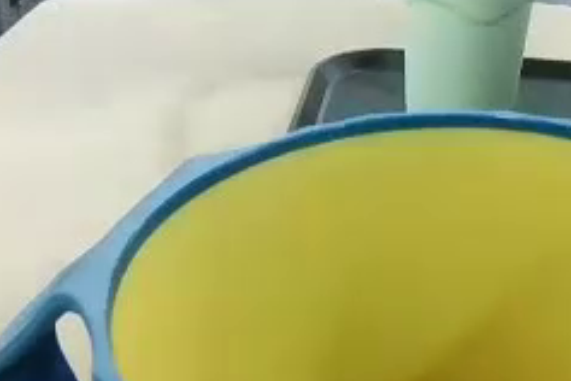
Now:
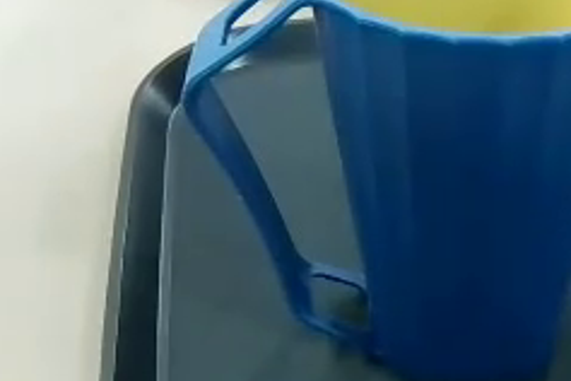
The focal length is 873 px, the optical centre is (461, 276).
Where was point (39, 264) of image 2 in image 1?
out of view
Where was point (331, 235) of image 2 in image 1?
out of view
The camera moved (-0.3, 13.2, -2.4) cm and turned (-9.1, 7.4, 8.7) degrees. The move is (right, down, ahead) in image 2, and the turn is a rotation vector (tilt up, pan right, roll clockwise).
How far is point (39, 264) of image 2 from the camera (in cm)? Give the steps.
Match in image 1: out of view, so can't triangulate
Estimated depth ≈ 28.8 cm
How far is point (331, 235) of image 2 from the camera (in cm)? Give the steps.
Match in image 1: out of view, so can't triangulate
Estimated depth ≈ 30.0 cm
